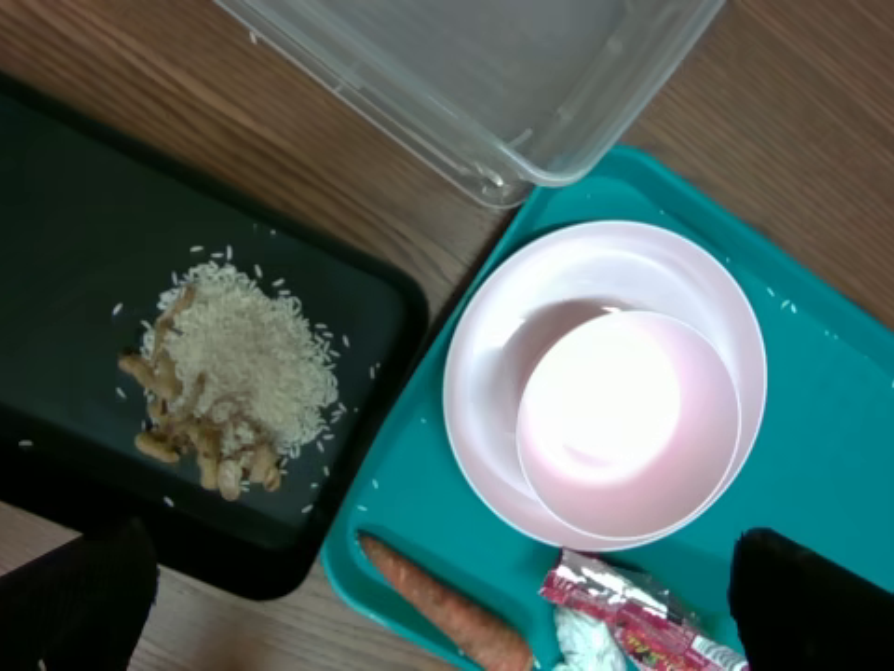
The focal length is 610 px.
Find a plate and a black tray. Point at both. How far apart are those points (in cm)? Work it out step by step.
Plate: at (606, 267), depth ≈ 34.0 cm
Black tray: at (47, 217), depth ≈ 31.4 cm
Gap in the image plane ≈ 29.9 cm
Depth gap = 34.0 − 31.4 = 2.6 cm
Straight-line distance = √(gap in the image plane² + depth gap²) = √(29.9² + 2.6²) = 30.0 cm
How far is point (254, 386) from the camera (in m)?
0.322
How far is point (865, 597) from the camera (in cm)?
6.9
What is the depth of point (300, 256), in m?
0.329
